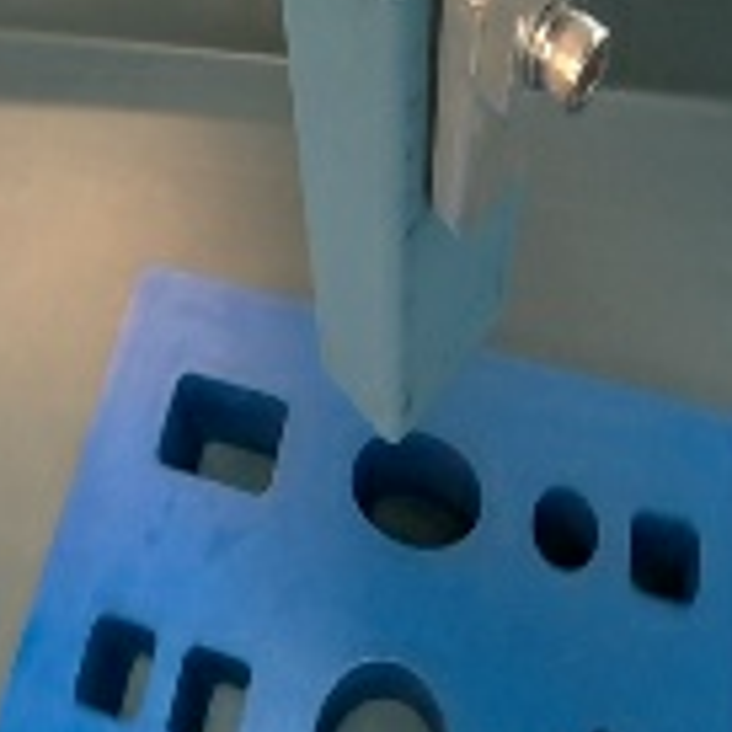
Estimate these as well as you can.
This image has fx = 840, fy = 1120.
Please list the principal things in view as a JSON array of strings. ["blue board with holes", "pointed grey-blue gripper finger", "metal strip", "shiny metal bolt", "beige-grey surface"]
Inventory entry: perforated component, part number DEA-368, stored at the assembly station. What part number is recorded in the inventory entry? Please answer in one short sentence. The recorded part number is DEA-368.
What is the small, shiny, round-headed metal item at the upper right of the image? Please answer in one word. Bolt
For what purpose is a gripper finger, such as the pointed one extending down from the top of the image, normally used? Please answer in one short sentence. A gripper finger is normally used to grasp and hold objects.
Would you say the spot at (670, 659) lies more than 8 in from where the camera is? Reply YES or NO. YES.
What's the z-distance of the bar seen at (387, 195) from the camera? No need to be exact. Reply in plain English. Depth: 6 in.
